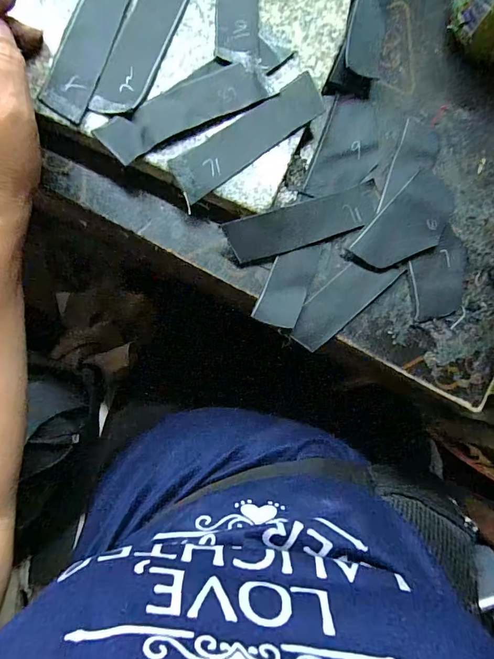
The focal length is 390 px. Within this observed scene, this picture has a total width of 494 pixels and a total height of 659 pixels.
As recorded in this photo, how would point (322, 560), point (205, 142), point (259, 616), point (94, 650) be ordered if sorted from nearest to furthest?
point (94, 650), point (259, 616), point (322, 560), point (205, 142)

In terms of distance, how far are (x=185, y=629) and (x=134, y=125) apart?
282 millimetres

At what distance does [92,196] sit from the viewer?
0.888 feet

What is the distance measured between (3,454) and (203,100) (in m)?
0.271

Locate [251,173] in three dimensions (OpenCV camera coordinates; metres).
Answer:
(0.003, -0.105, 0.262)

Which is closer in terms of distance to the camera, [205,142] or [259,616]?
[259,616]

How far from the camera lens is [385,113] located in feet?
0.971

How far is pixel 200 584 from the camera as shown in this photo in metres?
0.196

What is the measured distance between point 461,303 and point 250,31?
243mm

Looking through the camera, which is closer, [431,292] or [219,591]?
[219,591]

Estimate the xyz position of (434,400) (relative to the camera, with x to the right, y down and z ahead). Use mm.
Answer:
(496, 188, 1032)

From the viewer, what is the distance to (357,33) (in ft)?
0.934

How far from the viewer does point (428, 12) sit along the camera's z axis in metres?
0.309

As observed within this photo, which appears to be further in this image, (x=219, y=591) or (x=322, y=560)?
(x=322, y=560)

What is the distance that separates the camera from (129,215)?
27.1cm

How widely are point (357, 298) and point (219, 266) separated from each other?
100mm

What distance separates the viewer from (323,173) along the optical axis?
28.2 centimetres

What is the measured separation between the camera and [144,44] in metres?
0.262

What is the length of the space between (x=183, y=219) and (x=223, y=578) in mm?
221

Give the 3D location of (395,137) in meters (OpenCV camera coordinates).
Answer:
(0.112, -0.145, 0.294)

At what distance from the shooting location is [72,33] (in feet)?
0.847

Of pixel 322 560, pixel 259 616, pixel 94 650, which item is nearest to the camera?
pixel 94 650

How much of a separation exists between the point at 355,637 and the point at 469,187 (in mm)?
300
